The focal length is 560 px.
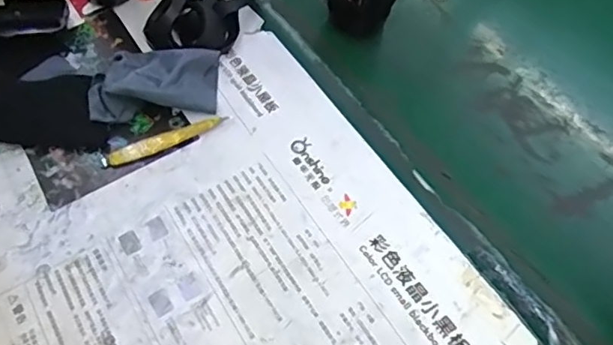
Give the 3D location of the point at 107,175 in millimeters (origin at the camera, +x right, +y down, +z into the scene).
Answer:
(-180, 3, 492)

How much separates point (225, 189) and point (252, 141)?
0.184ft

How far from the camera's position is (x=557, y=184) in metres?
0.522

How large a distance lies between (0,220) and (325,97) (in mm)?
316

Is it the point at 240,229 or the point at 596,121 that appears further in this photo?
the point at 596,121

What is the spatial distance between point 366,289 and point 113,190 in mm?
232

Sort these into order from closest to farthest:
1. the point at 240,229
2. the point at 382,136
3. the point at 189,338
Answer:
the point at 189,338 < the point at 240,229 < the point at 382,136

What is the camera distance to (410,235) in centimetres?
47.9

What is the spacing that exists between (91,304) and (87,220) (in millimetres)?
74

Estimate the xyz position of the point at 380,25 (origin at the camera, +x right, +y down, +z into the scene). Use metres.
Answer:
(0.079, -0.161, 0.611)

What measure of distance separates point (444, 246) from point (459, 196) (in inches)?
2.03

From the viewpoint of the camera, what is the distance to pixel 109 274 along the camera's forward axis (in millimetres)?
449

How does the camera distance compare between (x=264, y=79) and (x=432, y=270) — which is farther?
(x=264, y=79)

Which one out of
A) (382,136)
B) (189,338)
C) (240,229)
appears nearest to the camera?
(189,338)

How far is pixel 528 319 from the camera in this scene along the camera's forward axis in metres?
0.449

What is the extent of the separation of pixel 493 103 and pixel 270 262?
274 millimetres

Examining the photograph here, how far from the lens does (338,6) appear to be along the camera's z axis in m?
0.579

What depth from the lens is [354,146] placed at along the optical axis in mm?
520

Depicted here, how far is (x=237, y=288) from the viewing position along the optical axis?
0.449 meters

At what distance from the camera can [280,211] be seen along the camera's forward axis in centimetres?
48.7

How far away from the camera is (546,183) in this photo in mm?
521

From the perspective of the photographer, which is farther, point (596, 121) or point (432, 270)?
point (596, 121)

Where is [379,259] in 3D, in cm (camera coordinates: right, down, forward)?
(5.8, 7.0, 46.9)
